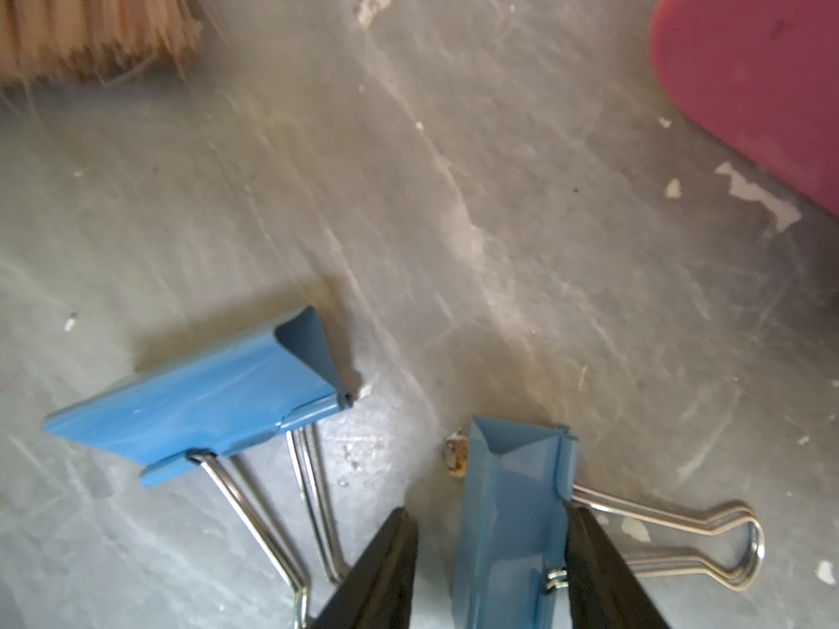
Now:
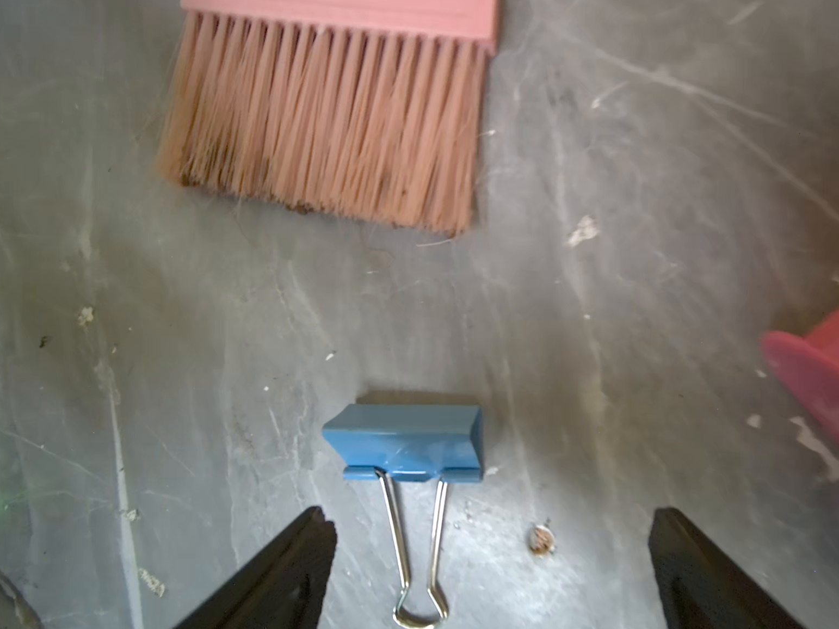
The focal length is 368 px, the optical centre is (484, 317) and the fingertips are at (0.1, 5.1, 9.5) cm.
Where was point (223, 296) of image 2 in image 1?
out of view
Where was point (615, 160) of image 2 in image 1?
out of view
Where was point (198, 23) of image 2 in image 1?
out of view
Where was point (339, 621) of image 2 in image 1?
out of view
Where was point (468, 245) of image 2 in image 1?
[212, 78]
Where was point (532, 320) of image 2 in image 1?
[346, 157]
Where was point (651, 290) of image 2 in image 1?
[493, 55]
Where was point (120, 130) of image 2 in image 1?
out of view
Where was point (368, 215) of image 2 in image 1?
[11, 62]
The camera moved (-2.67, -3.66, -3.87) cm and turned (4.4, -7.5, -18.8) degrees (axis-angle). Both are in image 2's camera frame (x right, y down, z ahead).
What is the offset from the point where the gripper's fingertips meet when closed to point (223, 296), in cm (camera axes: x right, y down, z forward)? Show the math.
In image 1: out of view, so can't triangulate
Estimated depth ≈ 15.0 cm
Right of the camera = (x − centre x) × depth / focal length = (223 − 484) × 15.0 / 368 = -10.6 cm
Down from the camera = (y − centre y) × depth / focal length = (296 − 317) × 15.0 / 368 = -0.9 cm
From the fingertips = (right, down, depth) − fingertips = (-10.6, -0.9, 15.0) − (0.1, 5.1, 9.5) = (-10.7, -6.0, 5.5) cm
Would the fingertips close on that exact spot? no
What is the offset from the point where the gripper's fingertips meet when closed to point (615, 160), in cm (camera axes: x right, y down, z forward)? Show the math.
In image 1: out of view, so can't triangulate
Estimated depth ≈ 12.8 cm
Right of the camera ≈ 4.6 cm
Down from the camera ≈ -5.1 cm
From the fingertips = (right, down, depth) − fingertips = (4.6, -5.1, 12.8) − (0.1, 5.1, 9.5) = (4.5, -10.2, 3.3) cm
Would the fingertips close on that exact spot? no
